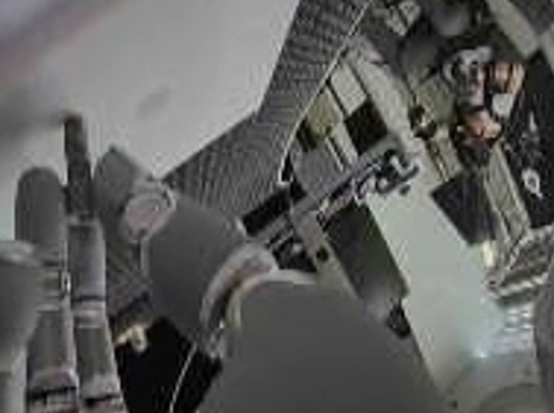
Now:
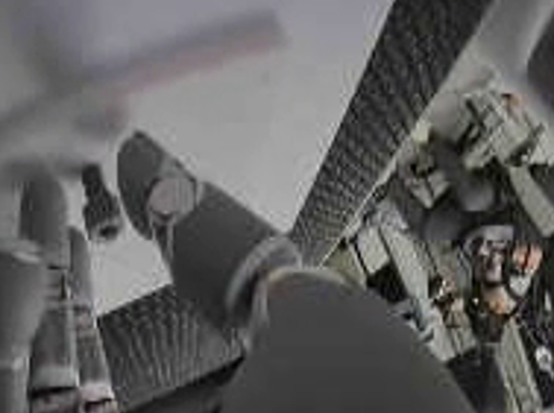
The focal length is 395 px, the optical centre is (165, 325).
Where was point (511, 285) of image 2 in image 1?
[494, 107]
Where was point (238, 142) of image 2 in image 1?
[193, 45]
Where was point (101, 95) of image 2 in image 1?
[33, 52]
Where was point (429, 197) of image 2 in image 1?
[402, 26]
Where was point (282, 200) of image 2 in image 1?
[249, 82]
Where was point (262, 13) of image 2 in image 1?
out of view
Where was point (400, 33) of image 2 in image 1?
out of view
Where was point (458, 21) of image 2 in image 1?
out of view
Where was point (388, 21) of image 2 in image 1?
out of view
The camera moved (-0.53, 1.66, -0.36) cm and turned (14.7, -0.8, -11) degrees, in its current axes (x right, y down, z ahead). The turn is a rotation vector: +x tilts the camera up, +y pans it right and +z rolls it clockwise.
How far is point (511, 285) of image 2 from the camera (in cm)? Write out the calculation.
Match in image 1: (494, 107)
Lens distortion: too large to triangulate
Depth by eye ~ 195.7 cm
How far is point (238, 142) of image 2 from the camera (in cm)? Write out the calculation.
Match in image 1: (193, 45)
Lens distortion: too large to triangulate
Depth by eye ~ 15.7 cm
